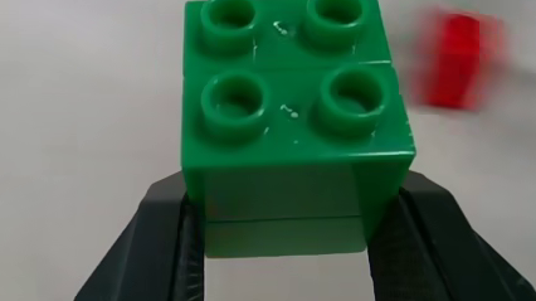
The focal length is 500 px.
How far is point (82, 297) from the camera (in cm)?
6.6
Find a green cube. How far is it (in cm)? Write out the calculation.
Position in the image: (297, 141)
Endpoints: (182, 125), (406, 117)
Apparent size = √((406 − 182)² + (125 − 117)²) = 224 px
True size ≈ 3.4 cm
Distance from the camera = focal length × true size ÷ apparent size = 500 × 3.4 ÷ 224 = 7.6 cm
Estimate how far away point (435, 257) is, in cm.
6.7
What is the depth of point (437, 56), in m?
0.235
